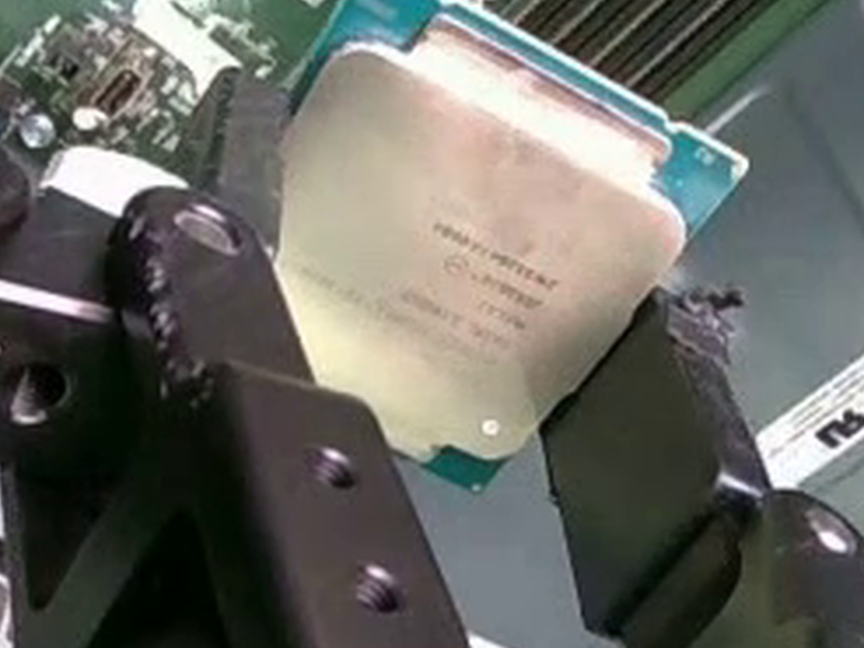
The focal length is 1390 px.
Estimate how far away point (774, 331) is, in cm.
25.8
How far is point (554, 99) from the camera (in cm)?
14.0
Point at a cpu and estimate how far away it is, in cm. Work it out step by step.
Location: (480, 253)
Opposite edges: (283, 137), (620, 331)
Size in pixels = √((620 − 283)² + (331 − 137)²) = 389 px
Real size ≈ 4.2 cm
Distance = focal length × real size / size in pixels = 1390 × 4.2 / 389 = 15.0 cm
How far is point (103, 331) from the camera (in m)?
0.11
